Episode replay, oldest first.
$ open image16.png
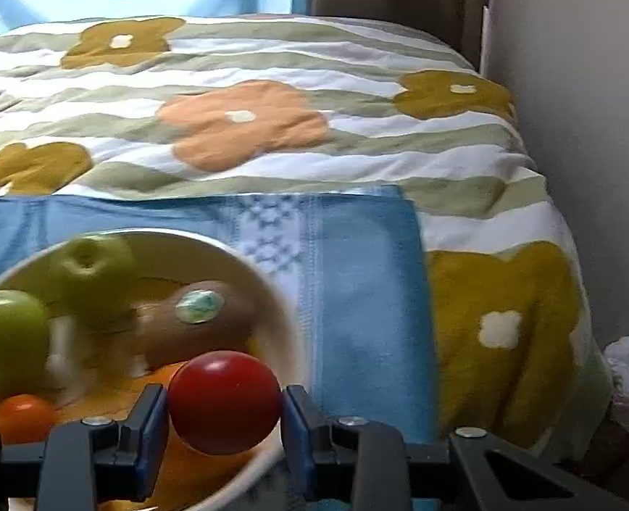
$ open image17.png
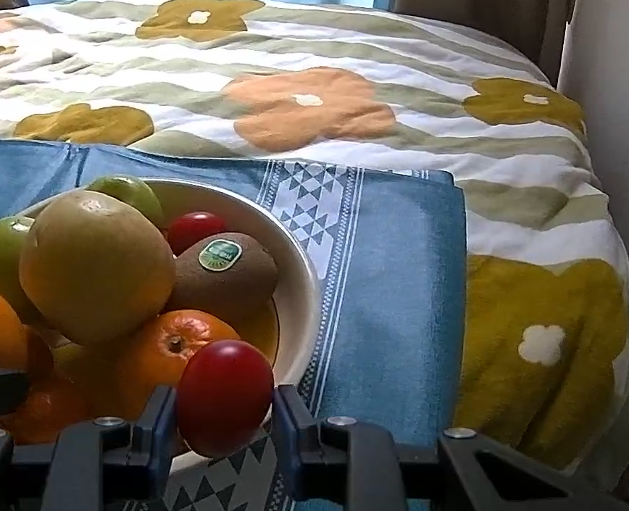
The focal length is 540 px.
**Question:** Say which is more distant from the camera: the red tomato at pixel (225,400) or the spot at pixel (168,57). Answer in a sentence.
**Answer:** The spot at pixel (168,57) is farther.

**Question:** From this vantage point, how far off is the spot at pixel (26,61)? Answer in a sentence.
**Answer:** It's 100.0 centimetres away.

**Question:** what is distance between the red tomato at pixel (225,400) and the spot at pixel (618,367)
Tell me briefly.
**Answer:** Around 54.5 centimetres.

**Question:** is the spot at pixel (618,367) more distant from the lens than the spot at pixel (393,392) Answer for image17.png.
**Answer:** yes

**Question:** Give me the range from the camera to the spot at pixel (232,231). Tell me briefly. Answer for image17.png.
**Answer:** Around 31.7 centimetres.

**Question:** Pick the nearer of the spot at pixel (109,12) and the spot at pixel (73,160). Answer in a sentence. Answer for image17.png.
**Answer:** It's the spot at pixel (73,160).

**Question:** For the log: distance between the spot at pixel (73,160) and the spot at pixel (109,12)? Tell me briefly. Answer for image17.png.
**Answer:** About 101.3 centimetres, straight-line.

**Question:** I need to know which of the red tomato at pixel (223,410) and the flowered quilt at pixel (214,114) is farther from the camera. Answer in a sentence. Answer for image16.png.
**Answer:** That's the flowered quilt.

